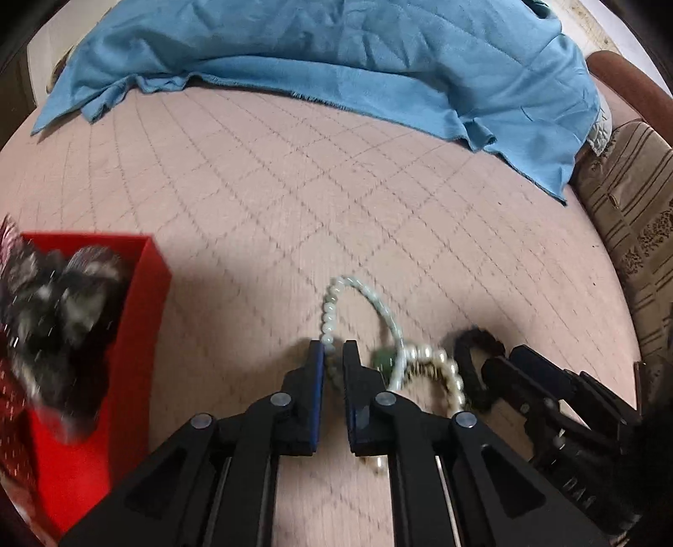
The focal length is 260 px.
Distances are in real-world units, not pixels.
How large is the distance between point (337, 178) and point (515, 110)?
38.6 cm

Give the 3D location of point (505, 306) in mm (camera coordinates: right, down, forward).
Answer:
(134, 19, 169)

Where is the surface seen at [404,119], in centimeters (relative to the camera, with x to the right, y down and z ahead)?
(8.7, -20.0, 26.4)

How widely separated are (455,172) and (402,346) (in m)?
0.205

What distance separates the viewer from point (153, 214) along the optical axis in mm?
139

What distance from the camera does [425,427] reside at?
6.4 cm

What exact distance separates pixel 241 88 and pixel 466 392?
37.6cm

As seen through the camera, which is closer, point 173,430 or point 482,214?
point 173,430

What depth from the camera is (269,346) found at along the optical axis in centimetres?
12.2

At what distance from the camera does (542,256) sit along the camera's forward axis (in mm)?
214

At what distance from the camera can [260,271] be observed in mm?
139

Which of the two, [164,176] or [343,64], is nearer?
[164,176]

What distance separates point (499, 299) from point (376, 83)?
291mm

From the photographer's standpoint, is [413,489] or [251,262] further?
[251,262]

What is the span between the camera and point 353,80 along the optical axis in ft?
0.823

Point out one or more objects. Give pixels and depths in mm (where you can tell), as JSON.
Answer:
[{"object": "red rectangular box", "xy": [138, 302], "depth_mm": 86}, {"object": "pink quilted bed cover", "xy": [294, 189], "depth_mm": 172}, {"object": "blue crumpled cloth", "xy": [336, 49]}, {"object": "white pearl bracelet", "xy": [446, 370]}, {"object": "pale green beaded bracelet", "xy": [357, 298]}]

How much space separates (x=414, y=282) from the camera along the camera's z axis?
159 mm

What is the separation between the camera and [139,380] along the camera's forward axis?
0.084m
